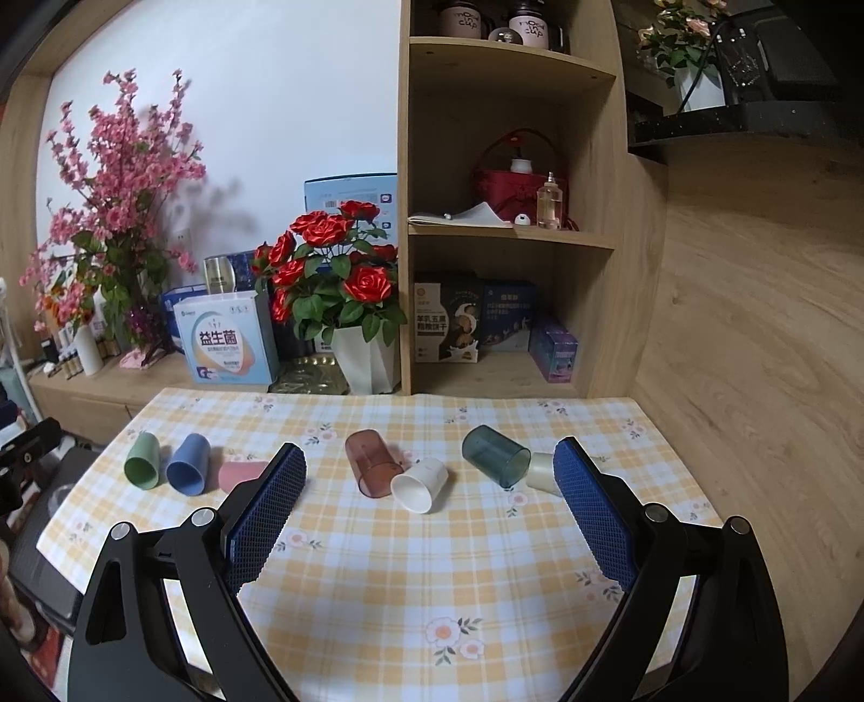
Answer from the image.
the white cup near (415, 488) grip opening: 5.4 cm
